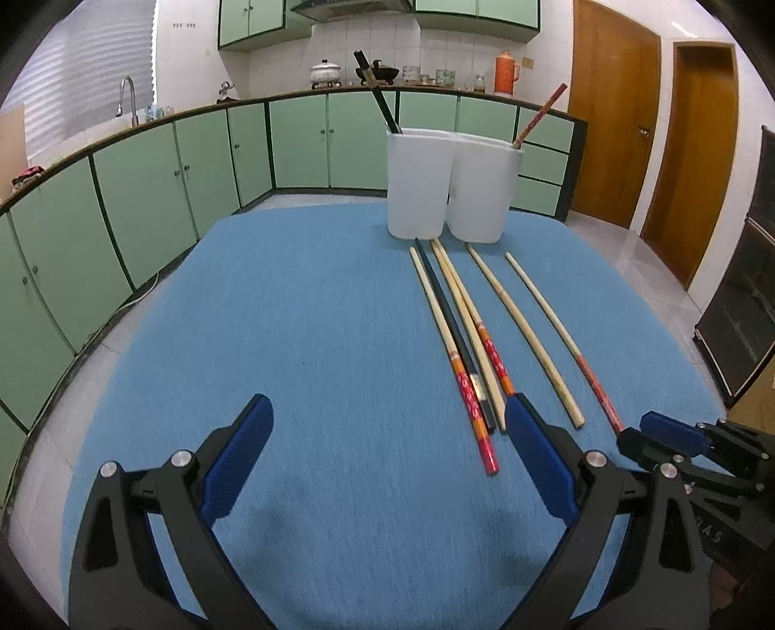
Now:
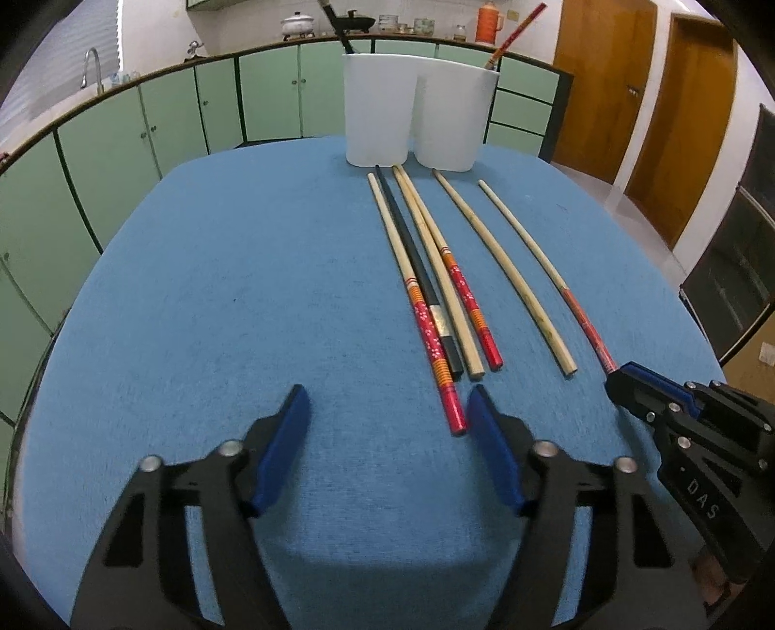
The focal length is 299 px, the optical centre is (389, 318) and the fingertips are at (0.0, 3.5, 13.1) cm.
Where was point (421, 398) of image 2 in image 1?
[464, 447]
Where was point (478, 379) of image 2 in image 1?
[506, 432]
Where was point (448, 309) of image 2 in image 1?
[484, 377]
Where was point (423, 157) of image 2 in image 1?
[457, 230]
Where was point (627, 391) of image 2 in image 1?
[636, 445]
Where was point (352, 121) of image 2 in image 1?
[394, 197]
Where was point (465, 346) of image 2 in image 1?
[497, 407]
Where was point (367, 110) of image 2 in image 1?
[411, 189]
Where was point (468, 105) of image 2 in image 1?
[497, 182]
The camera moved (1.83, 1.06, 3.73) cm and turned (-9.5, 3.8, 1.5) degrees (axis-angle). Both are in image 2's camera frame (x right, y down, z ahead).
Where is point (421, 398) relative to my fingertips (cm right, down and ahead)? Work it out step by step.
In image 1: (464, 447)
Lens distortion: too large to triangulate
Depth ≈ 12.5 cm
Right of the camera ≈ 1.4 cm
Down from the camera ≈ 3.5 cm
Offset = (right, down, depth) − fingertips = (1.4, 3.5, 12.5) − (0.0, 3.5, 13.1) = (1.4, 0.0, -0.6) cm
If I closed now, would that point be between the fingertips? yes
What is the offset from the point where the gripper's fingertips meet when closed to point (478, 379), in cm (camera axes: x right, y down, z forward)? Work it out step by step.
In image 1: (506, 432)
Lens distortion: too large to triangulate
Depth ≈ 13.2 cm
Right of the camera ≈ 4.1 cm
Down from the camera ≈ 2.9 cm
Offset = (right, down, depth) − fingertips = (4.1, 2.9, 13.2) − (0.0, 3.5, 13.1) = (4.1, -0.6, 0.1) cm
If I closed now, would that point be between the fingertips? maybe
